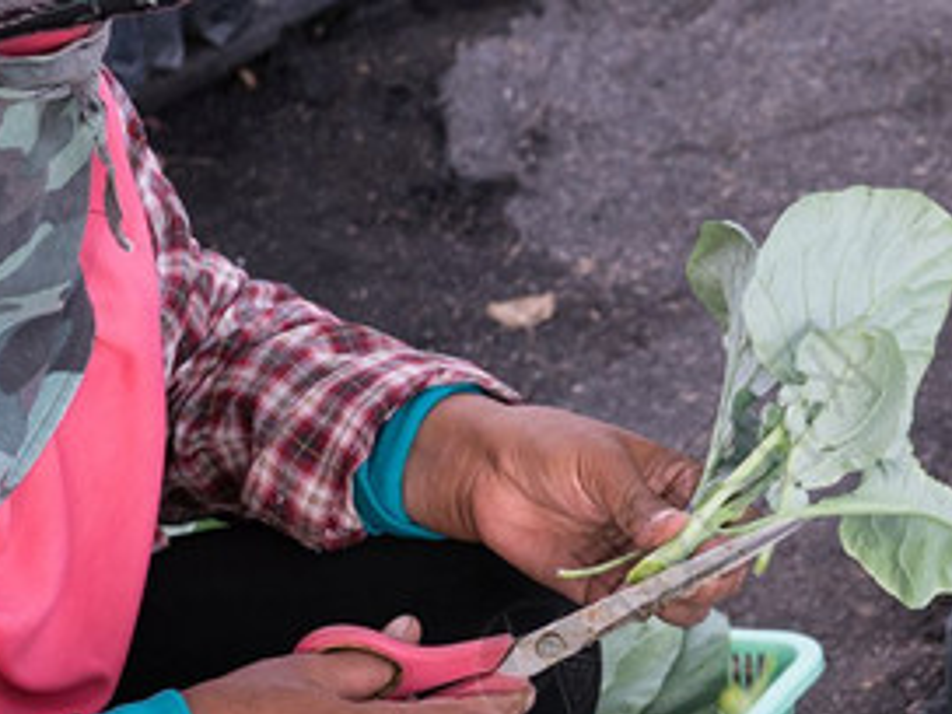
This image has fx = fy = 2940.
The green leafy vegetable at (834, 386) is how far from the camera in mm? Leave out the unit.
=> 1125
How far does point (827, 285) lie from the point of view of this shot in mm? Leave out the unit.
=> 1159
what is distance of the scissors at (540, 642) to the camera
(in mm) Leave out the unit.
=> 1177
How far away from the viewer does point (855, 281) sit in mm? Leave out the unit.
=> 1160
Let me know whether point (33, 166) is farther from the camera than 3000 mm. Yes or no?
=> no
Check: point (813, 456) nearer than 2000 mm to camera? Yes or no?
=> yes
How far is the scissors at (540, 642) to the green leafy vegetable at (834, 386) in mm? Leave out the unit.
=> 161
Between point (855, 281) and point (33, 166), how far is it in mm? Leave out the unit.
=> 320
